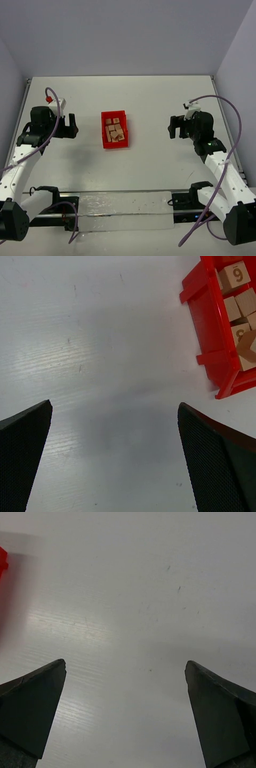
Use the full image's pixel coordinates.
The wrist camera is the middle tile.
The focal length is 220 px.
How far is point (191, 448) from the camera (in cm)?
11.5
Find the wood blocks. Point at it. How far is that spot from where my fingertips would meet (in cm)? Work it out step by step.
Where the fingertips would meet: pixel (113, 405), depth ≈ 14.9 cm
Wood blocks: pixel (249, 304), depth ≈ 28.7 cm
Forward = object depth - fingertip depth = 28.7 - 14.9 = 13.8 cm
Right of the fingertips ≈ 17.4 cm
Down from the fingertips ≈ -11.5 cm
Straight-line distance = sqrt(forward^2 + right^2 + down^2) = sqrt(13.8^2 + 17.4^2 + (-11.5)^2) = 25.0 cm
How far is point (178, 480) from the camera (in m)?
0.307
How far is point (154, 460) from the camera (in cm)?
30.2
